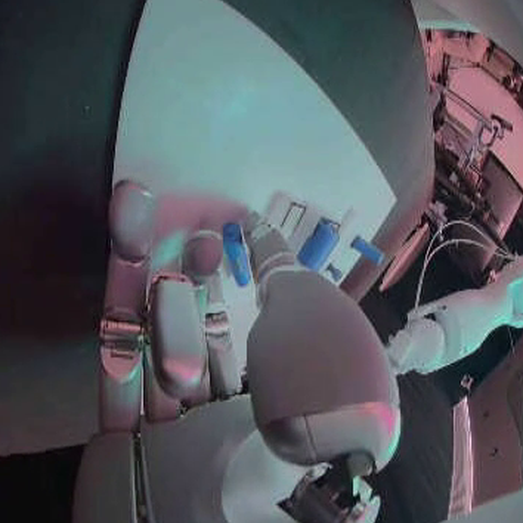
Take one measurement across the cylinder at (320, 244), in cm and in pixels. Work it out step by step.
Actual size ≈ 2.4 cm
Endpoints: (309, 238), (333, 251)
Apparent size = √((333 - 309)² + (251 - 238)²) = 27 px
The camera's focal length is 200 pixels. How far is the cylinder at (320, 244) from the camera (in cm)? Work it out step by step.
Distance = focal length · actual size / apparent size = 200 · 2.4 / 27 = 17.8 cm
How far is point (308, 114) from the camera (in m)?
0.110
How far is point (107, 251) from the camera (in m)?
0.102
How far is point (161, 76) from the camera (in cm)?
6.4
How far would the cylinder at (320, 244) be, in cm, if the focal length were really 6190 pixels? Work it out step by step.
Distance = focal length · actual size / apparent size = 6190 · 2.4 / 27 = 550.2 cm
